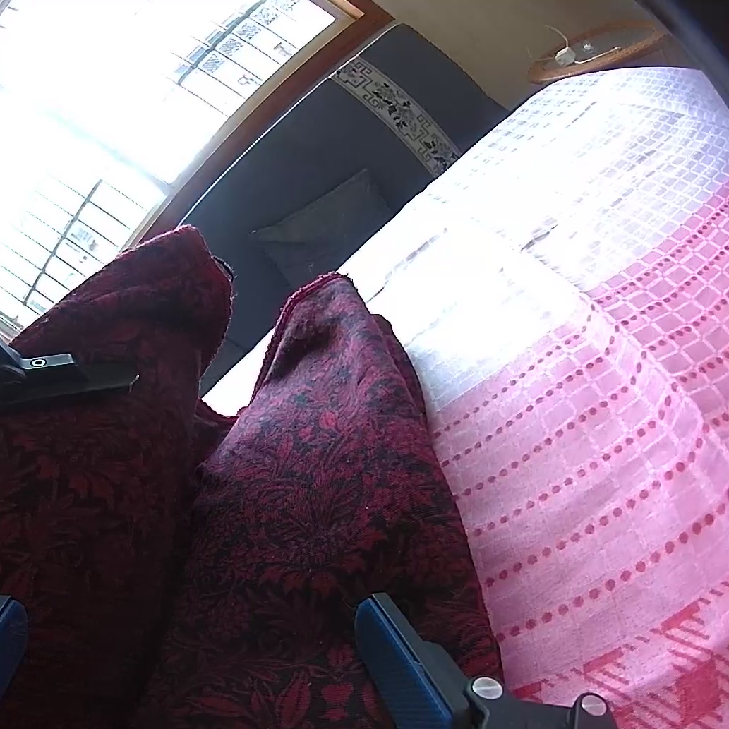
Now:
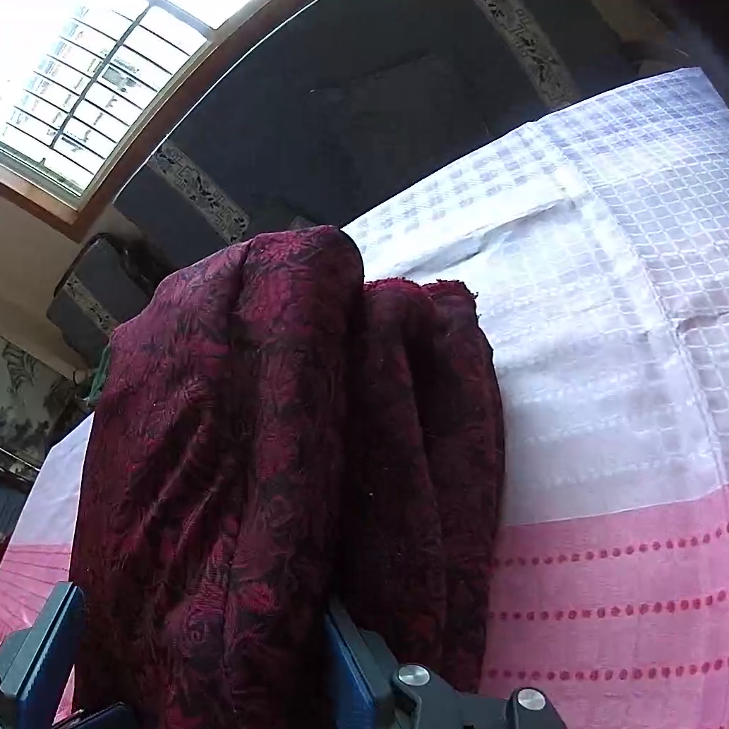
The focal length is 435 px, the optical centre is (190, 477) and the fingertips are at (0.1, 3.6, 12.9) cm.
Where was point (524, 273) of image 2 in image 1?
[415, 283]
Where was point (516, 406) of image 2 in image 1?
[422, 353]
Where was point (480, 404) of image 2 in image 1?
[380, 355]
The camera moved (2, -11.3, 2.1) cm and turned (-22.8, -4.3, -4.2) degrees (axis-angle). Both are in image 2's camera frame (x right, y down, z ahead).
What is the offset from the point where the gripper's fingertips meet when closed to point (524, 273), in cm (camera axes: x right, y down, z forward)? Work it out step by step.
Match in image 1: (415, 283)
Lens distortion: large, but it mostly cancels out here
Corrected for the turn = (415, 283) rotated by (22.8, 4.3, 4.2) degrees = (571, 21)
Shift in y = 21 − 273 = -252 px
Pixels from centre = 21 − 477 = -456 px
Depth = (focal length × move down − pixels from centre × move ahead) ÷ shift = (435 × (-11.3) − (-456) × 2.1) ÷ (-252) = (-4915.5 − (-957.6)) ÷ (-252) = -3957.9 ÷ (-252) = 15.7 cm
Right of the camera ≈ 17.4 cm
Down from the camera ≈ -10.7 cm
From the fingertips = (right, down, depth) − fingertips = (17.4, -10.7, 15.7) − (0.1, 3.6, 12.9) = (17.3, -14.3, 2.8) cm
Between the fingers? no
